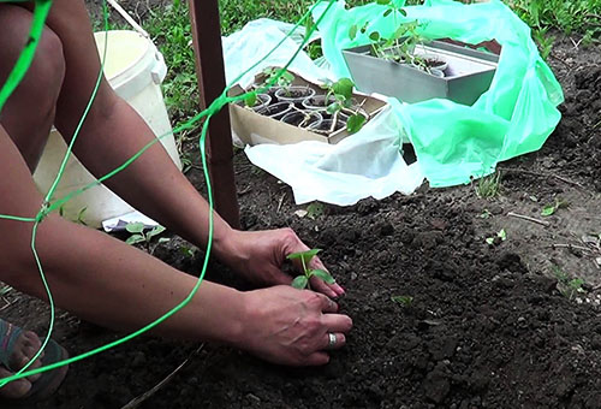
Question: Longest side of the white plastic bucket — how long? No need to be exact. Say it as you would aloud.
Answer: thirty-four centimetres

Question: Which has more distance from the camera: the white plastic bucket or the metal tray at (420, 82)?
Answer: the metal tray

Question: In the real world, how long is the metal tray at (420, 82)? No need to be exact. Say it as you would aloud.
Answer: thirty centimetres

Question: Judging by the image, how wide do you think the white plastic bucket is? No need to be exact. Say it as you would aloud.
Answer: twenty-three centimetres

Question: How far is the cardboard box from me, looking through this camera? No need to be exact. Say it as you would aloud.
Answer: two hundred seven centimetres

